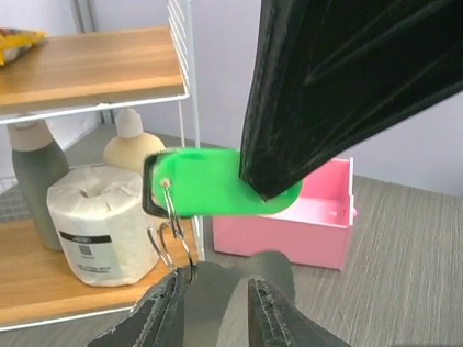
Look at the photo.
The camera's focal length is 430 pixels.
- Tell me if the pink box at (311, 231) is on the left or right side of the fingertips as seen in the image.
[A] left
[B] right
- B
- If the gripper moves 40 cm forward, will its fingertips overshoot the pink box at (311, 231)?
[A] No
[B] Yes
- B
